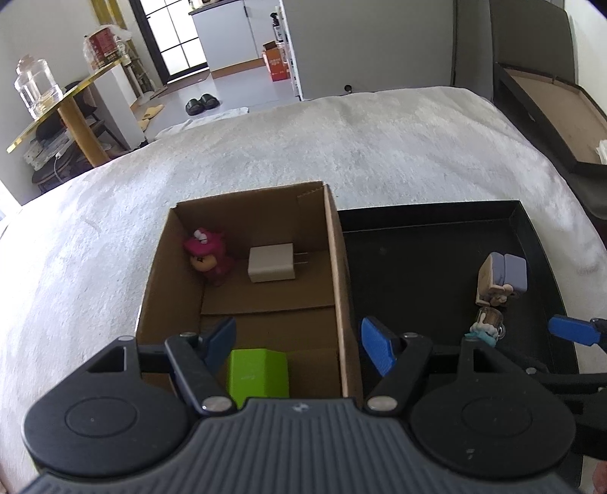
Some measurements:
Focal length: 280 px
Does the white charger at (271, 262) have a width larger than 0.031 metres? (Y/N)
Y.

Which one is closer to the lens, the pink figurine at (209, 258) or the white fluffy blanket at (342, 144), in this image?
The pink figurine.

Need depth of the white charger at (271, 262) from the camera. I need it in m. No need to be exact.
0.28 metres.

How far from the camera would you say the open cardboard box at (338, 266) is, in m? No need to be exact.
0.19 metres.

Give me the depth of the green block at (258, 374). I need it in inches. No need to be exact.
8 inches.

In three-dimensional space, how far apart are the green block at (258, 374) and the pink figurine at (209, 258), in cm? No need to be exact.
12 centimetres.

